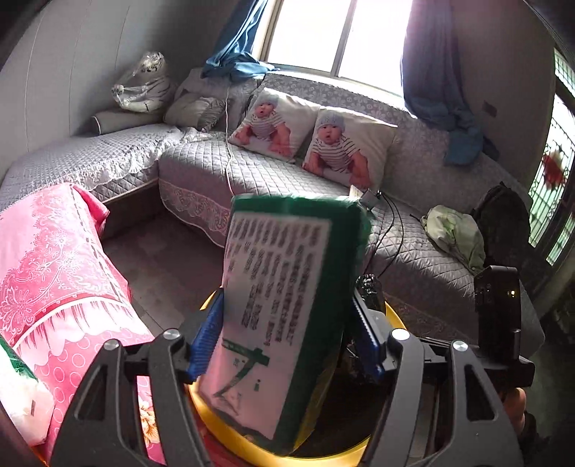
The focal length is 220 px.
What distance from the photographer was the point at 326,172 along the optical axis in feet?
3.182

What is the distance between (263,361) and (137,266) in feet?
3.323

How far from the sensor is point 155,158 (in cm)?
87.3

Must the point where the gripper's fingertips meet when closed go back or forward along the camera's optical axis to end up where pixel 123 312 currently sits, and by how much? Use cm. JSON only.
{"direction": "forward", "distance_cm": 7.1}

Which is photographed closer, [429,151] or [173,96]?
[429,151]

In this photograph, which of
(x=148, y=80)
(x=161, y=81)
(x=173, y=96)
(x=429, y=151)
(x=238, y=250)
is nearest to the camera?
(x=238, y=250)

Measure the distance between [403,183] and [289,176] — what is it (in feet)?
1.984

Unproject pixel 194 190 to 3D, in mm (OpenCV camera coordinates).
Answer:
(-368, -174, 813)

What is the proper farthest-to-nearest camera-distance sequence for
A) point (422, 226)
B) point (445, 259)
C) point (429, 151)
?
1. point (429, 151)
2. point (422, 226)
3. point (445, 259)

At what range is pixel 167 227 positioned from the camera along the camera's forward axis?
109.0 cm

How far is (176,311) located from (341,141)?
1008mm

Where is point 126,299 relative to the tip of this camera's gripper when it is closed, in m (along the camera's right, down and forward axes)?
(-0.237, 0.062, 0.120)

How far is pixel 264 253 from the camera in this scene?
0.103 m

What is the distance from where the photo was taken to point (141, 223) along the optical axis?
3.395 feet

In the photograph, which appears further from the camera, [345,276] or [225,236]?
[225,236]

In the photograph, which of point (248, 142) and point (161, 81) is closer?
point (248, 142)

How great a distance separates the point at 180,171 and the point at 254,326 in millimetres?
898

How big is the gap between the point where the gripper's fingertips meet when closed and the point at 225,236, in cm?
71.1

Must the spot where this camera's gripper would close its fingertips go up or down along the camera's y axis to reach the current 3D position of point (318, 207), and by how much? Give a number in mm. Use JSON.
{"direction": "up", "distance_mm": 47}

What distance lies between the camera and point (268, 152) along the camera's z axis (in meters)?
1.027

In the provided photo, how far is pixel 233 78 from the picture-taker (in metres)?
1.246

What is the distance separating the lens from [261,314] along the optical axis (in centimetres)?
9.8

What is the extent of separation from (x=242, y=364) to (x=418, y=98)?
1381 millimetres

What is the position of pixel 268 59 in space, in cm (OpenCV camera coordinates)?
(-17.5, -158.6, 153.7)

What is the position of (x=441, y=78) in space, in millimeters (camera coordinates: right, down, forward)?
(878, -887, 786)

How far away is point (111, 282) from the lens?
0.239 meters

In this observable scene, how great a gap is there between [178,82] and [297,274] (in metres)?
2.076
